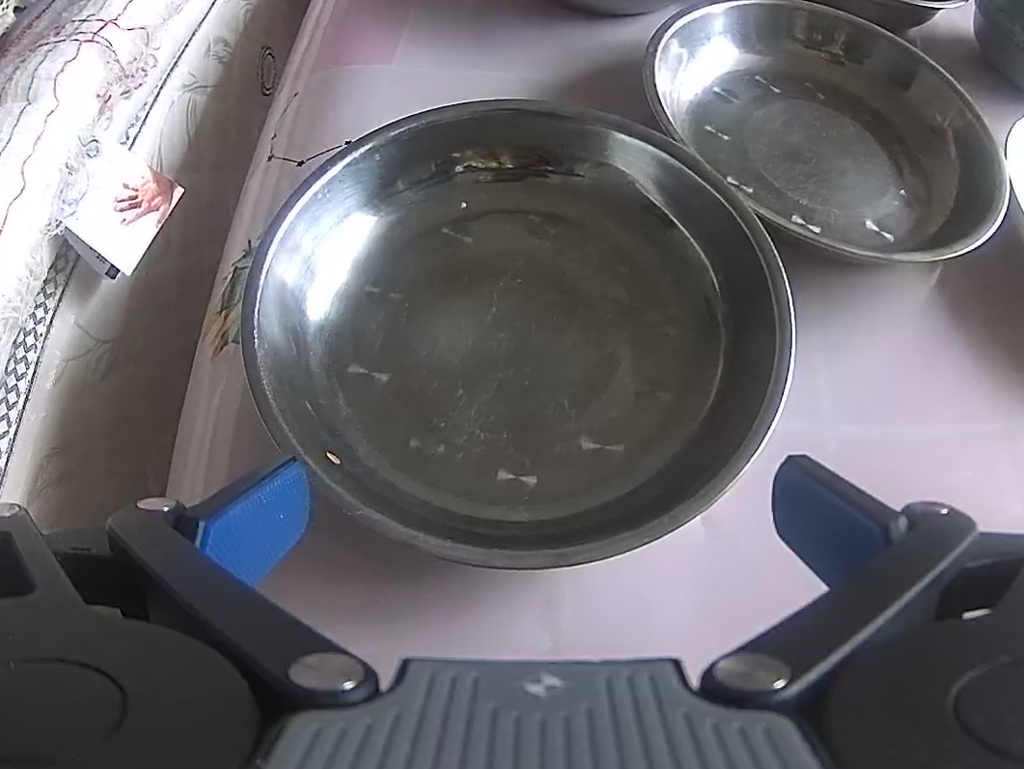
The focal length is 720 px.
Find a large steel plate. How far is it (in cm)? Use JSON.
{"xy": [514, 329], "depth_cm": 28.5}
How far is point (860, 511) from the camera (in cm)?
10.0
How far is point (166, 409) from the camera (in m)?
0.41
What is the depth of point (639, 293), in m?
0.29
